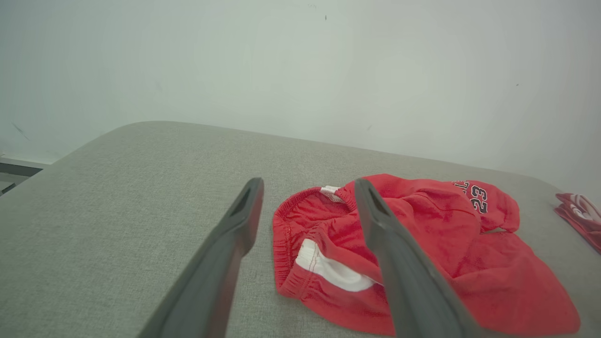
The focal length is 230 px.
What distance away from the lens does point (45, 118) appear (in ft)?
2.02

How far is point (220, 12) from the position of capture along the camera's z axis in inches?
20.45

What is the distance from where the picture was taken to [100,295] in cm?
17.5

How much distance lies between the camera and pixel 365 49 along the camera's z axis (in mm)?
566

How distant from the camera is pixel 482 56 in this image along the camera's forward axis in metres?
0.58

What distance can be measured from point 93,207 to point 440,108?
0.76 meters

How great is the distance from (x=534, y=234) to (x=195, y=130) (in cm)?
58.1

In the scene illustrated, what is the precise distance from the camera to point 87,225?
0.735ft

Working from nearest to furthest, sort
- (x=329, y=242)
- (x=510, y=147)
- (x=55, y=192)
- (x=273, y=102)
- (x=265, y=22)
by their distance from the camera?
(x=329, y=242) < (x=55, y=192) < (x=265, y=22) < (x=273, y=102) < (x=510, y=147)

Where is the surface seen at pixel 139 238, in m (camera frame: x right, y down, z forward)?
(-0.159, 0.076, 0.220)

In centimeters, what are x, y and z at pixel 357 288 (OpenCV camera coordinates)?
(4.2, 9.7, 17.3)

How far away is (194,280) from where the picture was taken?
0.06m

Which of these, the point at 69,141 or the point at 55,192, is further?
the point at 69,141

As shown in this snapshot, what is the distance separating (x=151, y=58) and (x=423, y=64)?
0.69 metres

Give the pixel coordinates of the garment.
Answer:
(422, 243)

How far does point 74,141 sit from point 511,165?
1368mm

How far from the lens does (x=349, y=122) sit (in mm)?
653

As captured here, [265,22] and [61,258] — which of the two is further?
[265,22]
